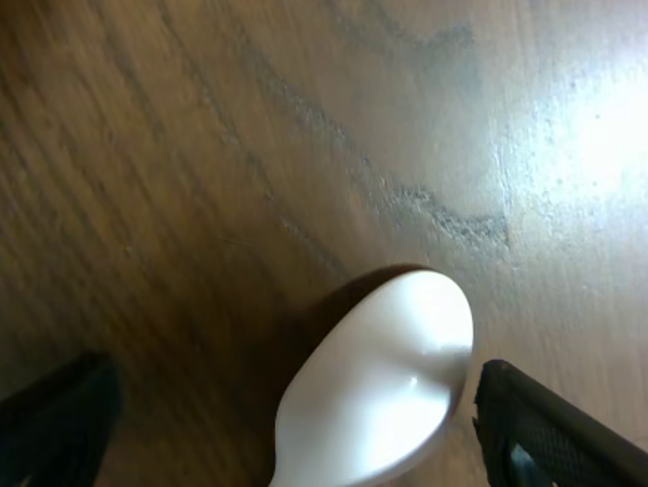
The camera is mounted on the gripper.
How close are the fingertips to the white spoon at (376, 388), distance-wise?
1.6 cm

